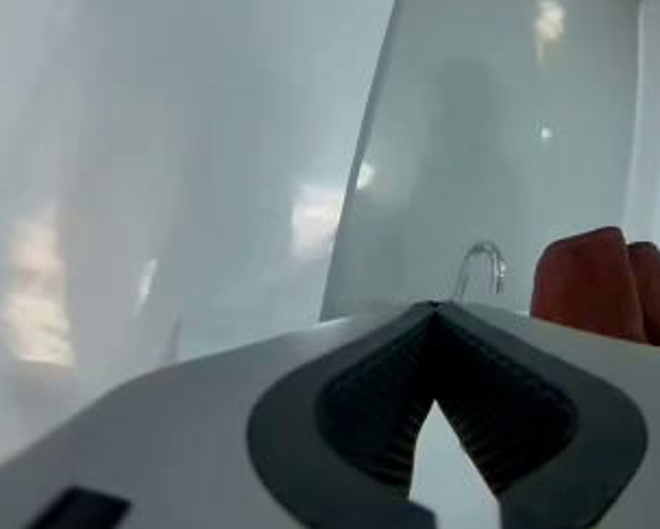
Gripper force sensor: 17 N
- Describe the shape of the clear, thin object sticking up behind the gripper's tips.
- Curved like a hook
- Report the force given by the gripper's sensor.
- The gripper's force sensor reads 17 N.
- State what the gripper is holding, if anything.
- The gripper doesn't appear to be holding anything between its fingers.
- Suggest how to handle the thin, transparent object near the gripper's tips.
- Gently, with a light grip
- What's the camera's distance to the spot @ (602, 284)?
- 5 in
